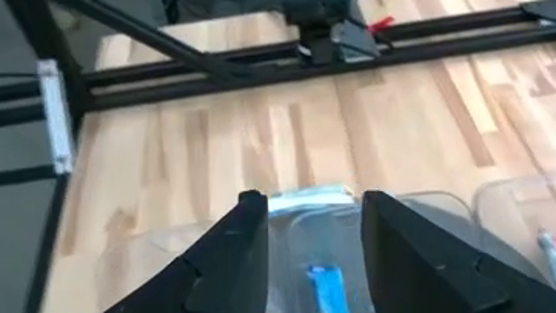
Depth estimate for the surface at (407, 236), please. about 8.2 cm
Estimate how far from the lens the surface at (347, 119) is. about 68.5 cm
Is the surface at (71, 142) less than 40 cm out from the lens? no
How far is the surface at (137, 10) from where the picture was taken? about 220.6 cm
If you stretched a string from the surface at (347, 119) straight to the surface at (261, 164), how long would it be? about 13.5 cm
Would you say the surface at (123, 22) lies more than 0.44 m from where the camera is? yes
